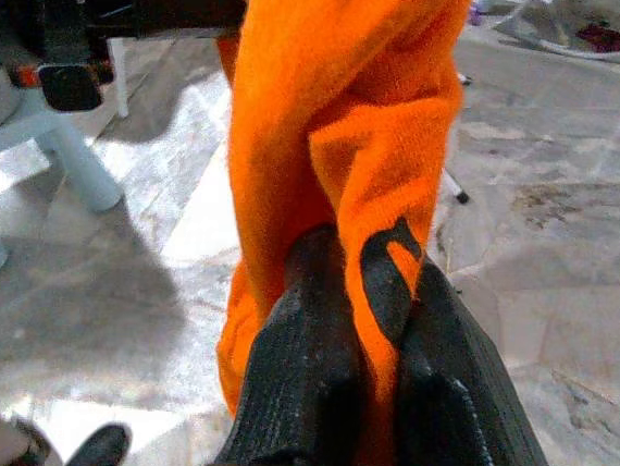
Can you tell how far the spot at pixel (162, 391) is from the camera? 0.798 m
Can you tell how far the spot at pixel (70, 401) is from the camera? 0.785 m
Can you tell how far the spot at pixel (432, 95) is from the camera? 0.072 m
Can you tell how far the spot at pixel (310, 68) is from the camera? 0.067 m
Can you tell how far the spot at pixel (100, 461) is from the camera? 0.719 m
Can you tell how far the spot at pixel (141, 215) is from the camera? 1.001 m
